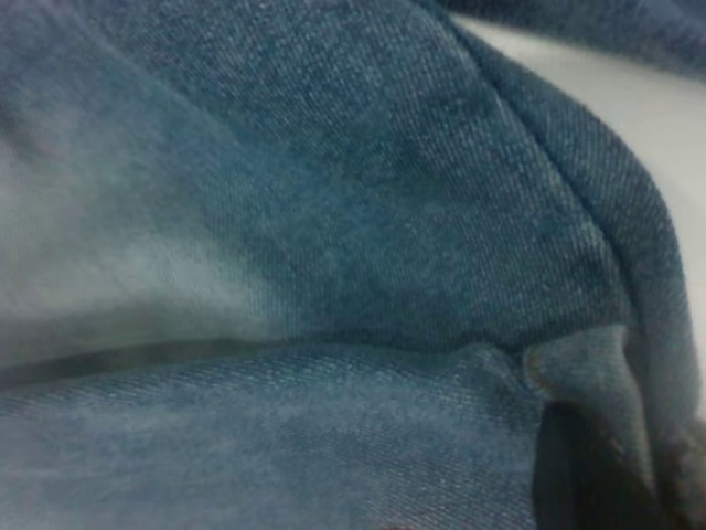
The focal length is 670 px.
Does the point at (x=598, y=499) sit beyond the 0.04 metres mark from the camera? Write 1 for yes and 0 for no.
1
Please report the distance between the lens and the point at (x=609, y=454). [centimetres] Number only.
10.3
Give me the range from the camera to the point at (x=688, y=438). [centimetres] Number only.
11.1
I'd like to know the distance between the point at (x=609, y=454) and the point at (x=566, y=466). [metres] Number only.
0.007
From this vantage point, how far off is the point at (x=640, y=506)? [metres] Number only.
0.089
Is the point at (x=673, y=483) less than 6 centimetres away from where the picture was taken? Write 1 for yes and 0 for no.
0
